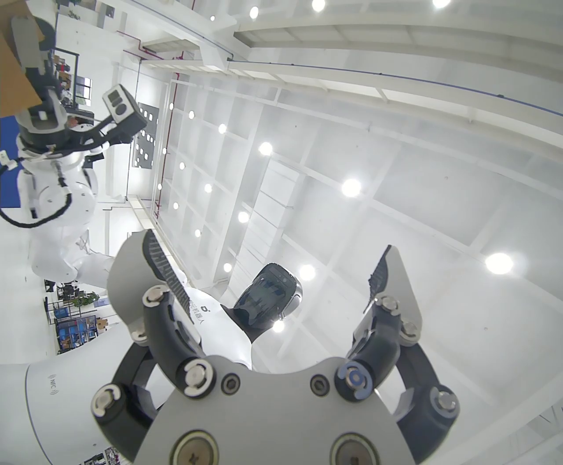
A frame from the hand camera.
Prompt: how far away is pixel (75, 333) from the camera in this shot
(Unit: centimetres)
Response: 788.6 centimetres.

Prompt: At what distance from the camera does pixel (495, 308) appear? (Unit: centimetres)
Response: 546.1 centimetres.

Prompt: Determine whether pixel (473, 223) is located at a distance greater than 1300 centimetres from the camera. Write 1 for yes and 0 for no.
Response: 0

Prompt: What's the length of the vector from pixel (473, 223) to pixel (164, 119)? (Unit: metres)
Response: 15.955 metres.

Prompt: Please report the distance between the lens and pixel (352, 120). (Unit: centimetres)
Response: 706.7 centimetres.

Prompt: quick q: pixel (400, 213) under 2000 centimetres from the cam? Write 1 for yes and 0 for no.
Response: 1

